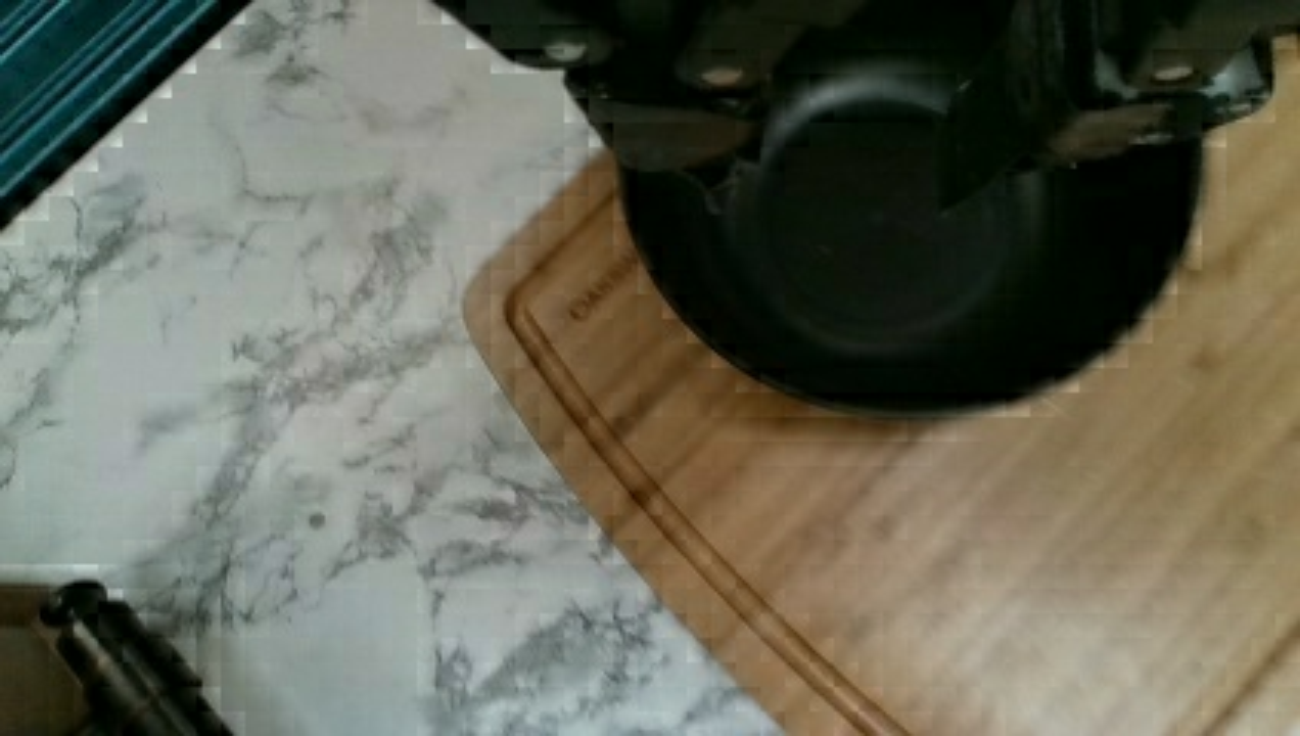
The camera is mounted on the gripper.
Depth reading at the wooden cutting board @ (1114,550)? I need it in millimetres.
About 306 millimetres

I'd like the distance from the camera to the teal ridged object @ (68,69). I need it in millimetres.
About 418 millimetres

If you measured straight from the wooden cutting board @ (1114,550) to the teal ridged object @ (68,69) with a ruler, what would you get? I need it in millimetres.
About 464 millimetres

